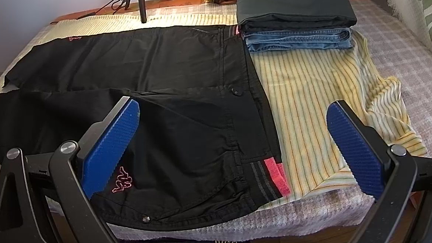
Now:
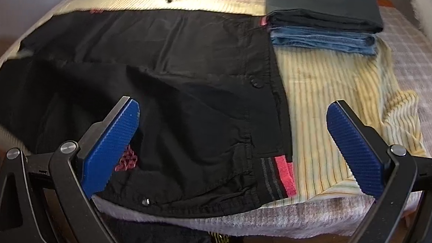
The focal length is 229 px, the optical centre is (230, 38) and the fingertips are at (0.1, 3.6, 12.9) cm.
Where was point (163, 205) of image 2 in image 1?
[162, 220]
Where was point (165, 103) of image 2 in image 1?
[150, 122]
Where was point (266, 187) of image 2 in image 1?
[260, 190]
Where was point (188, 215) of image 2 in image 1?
[188, 226]
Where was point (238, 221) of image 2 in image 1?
[238, 226]
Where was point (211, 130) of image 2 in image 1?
[198, 142]
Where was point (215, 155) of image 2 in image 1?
[205, 166]
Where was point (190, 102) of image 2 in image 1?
[174, 118]
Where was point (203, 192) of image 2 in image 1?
[198, 203]
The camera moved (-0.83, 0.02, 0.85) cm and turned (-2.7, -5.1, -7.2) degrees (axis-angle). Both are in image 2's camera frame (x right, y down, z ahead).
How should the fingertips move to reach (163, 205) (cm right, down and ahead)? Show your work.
Same point in image 1: (162, 220)
Lens distortion: too large to triangulate
Depth by eye ≈ 18.3 cm
Right of the camera ≈ -7.0 cm
Down from the camera ≈ 17.4 cm
Offset = (right, down, depth) − fingertips = (-7.0, 17.4, 18.3) − (0.1, 3.6, 12.9) = (-7.1, 13.8, 5.4) cm
Is that point where the fingertips would close? no
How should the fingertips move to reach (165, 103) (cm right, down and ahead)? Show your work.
Same point in image 1: (150, 122)
Lens distortion: too large to triangulate
Depth by eye ≈ 30.0 cm
Right of the camera ≈ -9.0 cm
Down from the camera ≈ 9.0 cm
Offset = (right, down, depth) − fingertips = (-9.0, 9.0, 30.0) − (0.1, 3.6, 12.9) = (-9.1, 5.4, 17.1) cm
Is that point where the fingertips would close? no
